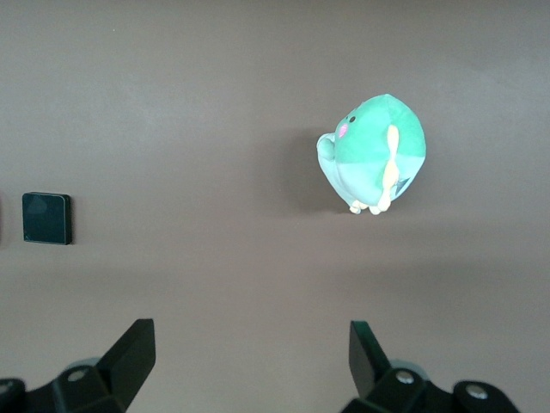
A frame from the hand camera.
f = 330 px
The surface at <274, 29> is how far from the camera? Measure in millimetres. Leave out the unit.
513
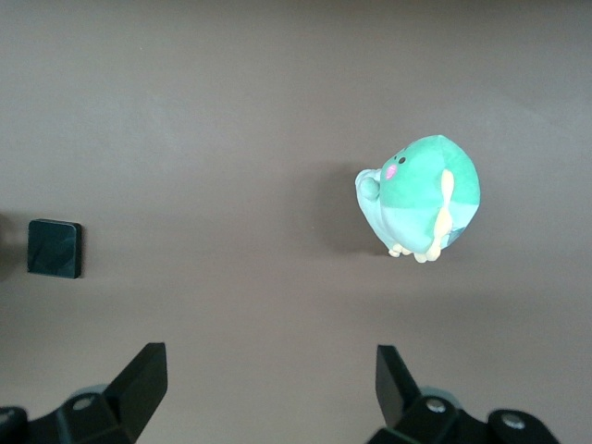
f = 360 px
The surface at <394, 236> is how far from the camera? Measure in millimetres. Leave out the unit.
412
